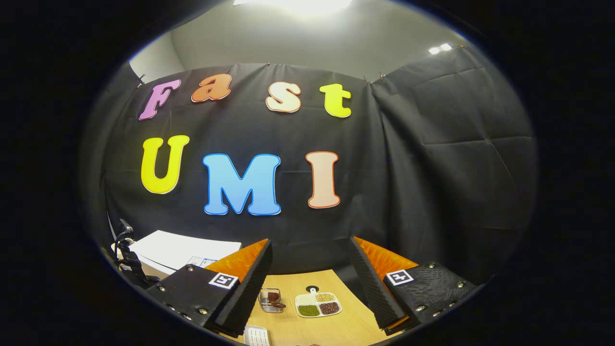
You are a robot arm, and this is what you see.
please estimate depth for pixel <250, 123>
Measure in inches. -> Roughly 24.5 inches.
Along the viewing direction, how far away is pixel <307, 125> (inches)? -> Roughly 28.0 inches.
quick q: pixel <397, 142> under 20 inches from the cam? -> No.
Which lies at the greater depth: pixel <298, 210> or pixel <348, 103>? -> Pixel <348, 103>.
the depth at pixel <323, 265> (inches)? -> Roughly 26.6 inches.
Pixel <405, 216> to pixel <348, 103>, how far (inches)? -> Roughly 29.7 inches.
